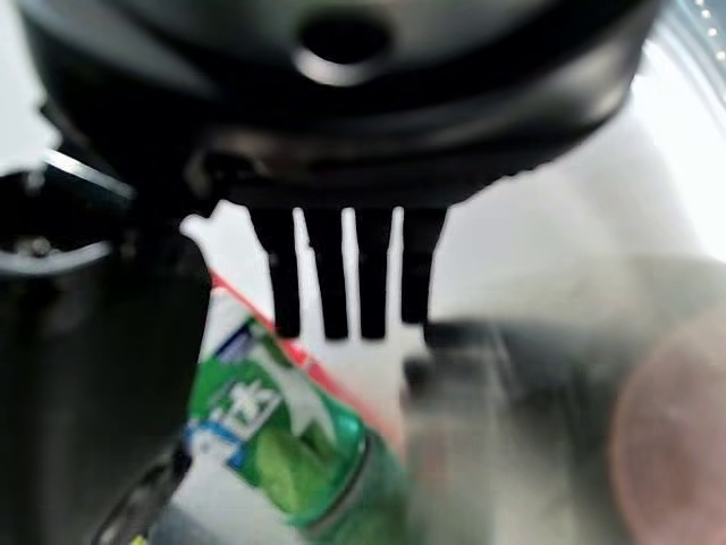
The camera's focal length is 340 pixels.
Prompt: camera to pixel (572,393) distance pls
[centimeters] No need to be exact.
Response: 12 cm

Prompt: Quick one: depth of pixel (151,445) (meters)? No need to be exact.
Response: 0.06 m

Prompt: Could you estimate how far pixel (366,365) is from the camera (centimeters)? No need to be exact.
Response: 16 cm

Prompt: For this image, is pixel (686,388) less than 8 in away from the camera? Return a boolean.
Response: True

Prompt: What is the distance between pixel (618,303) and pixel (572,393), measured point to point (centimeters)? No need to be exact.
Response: 5 cm

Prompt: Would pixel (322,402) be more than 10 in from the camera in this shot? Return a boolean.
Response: False

